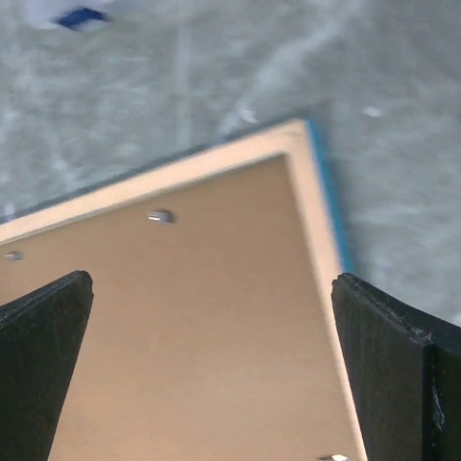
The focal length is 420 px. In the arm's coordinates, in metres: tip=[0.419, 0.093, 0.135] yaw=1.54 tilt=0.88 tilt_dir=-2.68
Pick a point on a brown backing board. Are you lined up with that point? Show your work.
Brown backing board: at (209, 379)
Going straight down, the gripper lands at: (319, 237)
Offset right in the image ≈ -0.082 m
Offset up in the image ≈ -0.114 m
Image right, in the arm's axes = (cos(yaw), sin(yaw)) = (cos(1.54), sin(1.54)) = (0.031, 1.000)
Image up, in the arm's axes = (-sin(yaw), cos(yaw)) = (-1.000, 0.031)
Move = offset right * image right + offset up * image up = -0.082 * (0.031, 1.000) + (-0.114) * (-1.000, 0.031) = (0.111, -0.086) m
New position = tip + move = (0.419, 0.093) + (0.111, -0.086) = (0.530, 0.007) m
Length of the move = sqrt(0.111^2 + (-0.086)^2) = 0.140 m
Lined up (within 0.02 m)? 0.140 >= 0.02, so no
